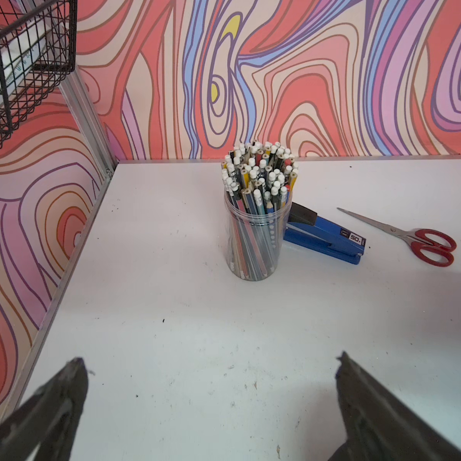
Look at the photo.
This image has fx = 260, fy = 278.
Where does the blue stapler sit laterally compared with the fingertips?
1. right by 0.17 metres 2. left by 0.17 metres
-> 1. right by 0.17 metres
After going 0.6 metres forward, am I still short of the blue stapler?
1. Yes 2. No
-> 2. No
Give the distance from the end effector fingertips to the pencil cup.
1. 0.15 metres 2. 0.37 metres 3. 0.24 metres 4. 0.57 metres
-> 3. 0.24 metres
